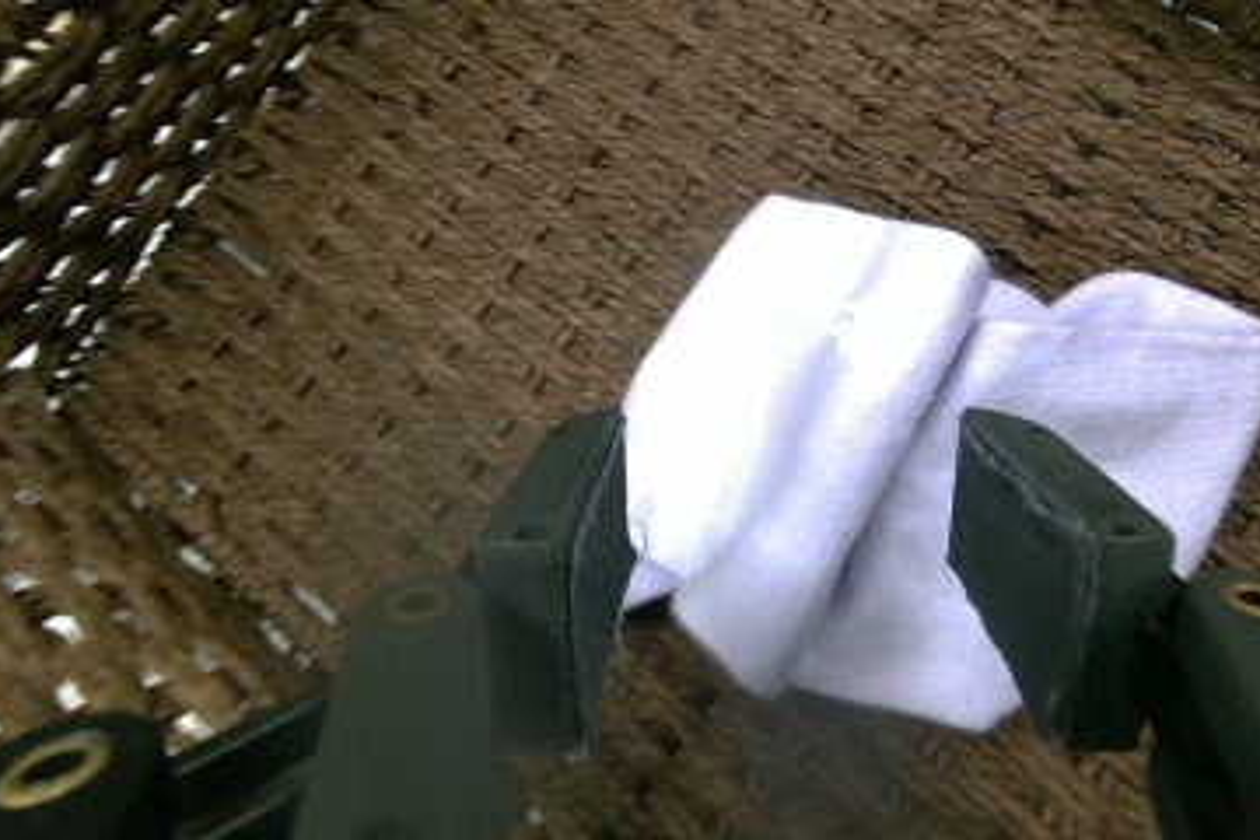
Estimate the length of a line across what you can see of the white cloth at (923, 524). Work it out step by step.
Real size ≈ 8.7 cm
Edge pixels: (884, 704), (981, 259)
Size in the image = √((981 - 884)² + (704 - 259)²) = 455 px
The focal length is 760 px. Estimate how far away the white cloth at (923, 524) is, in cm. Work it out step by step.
Depth = focal length · real size / size in the image = 760 · 8.7 / 455 = 14.5 cm
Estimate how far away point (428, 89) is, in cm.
20.4
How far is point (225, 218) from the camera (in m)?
0.206
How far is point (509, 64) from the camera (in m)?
0.203
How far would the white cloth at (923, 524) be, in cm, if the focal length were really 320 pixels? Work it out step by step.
Depth = focal length · real size / size in the image = 320 · 8.7 / 455 = 6.1 cm
